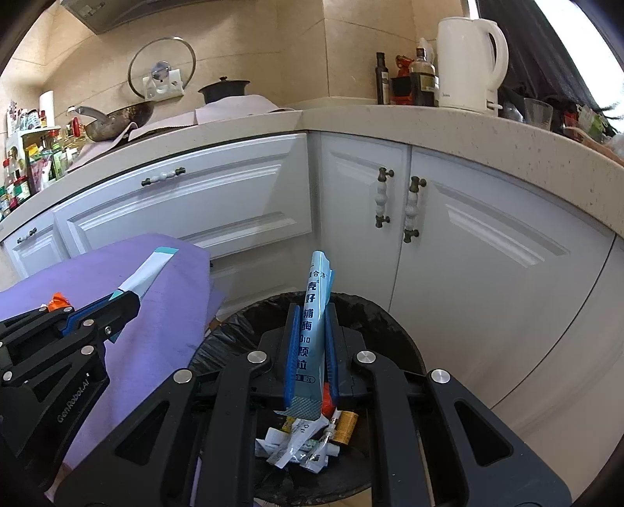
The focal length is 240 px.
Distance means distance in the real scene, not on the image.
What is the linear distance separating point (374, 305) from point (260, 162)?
0.478 metres

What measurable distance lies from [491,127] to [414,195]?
17.6 centimetres

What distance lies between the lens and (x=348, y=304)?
0.315m

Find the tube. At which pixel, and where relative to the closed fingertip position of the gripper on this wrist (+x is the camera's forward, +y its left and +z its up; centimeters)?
(146,273), offset (1.2, 12.0, 2.1)

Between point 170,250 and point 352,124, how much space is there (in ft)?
1.360

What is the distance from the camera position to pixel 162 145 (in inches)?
18.99

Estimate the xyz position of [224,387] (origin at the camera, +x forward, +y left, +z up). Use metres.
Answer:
(0.059, 0.026, -0.040)

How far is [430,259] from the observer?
0.384 m

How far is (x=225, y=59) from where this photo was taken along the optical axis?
0.821 metres

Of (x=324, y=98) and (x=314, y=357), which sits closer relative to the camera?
(x=314, y=357)

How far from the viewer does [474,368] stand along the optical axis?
319 millimetres

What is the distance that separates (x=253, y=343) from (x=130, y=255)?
9.72 inches

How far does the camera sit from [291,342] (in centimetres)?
8.8

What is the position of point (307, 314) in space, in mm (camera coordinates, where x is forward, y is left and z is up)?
(114, 2, -30)

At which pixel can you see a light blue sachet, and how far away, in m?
(313, 315), 0.113 m

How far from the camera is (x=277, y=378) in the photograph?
0.070 metres

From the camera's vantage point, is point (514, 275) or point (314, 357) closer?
point (314, 357)

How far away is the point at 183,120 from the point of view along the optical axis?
0.546 m

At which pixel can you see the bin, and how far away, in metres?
(374,312), 0.296 metres

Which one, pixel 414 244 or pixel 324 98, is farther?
pixel 324 98
